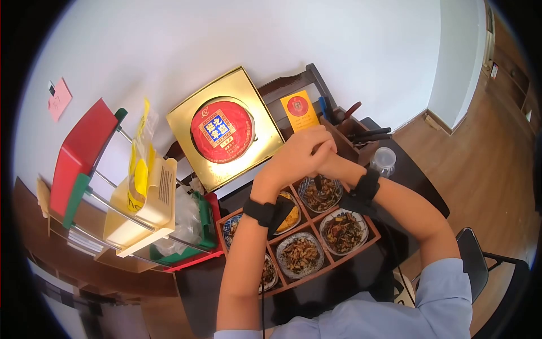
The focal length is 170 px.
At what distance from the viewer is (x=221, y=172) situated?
50.1 cm

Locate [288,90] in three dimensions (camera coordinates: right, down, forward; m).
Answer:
(0.024, -0.261, 0.510)

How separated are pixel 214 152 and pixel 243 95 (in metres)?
0.183

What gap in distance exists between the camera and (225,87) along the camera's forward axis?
448mm

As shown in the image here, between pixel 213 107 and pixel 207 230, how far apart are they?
0.339 meters

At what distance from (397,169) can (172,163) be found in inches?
59.92

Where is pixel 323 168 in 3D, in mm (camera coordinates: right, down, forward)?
(63, -6, 250)

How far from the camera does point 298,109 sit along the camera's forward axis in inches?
20.34

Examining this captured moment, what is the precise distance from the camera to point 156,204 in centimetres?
26.2

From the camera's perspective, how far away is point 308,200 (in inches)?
15.77

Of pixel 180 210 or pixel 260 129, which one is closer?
pixel 180 210

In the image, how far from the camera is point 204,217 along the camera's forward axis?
406mm

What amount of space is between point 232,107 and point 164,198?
0.301m

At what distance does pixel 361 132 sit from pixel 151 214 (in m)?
0.505

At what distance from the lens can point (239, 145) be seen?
0.478m

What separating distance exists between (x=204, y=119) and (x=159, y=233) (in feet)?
1.059

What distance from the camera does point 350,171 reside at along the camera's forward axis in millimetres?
265

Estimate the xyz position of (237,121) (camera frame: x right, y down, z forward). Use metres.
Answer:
(-0.120, -0.141, 0.461)

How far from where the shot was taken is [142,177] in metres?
0.221
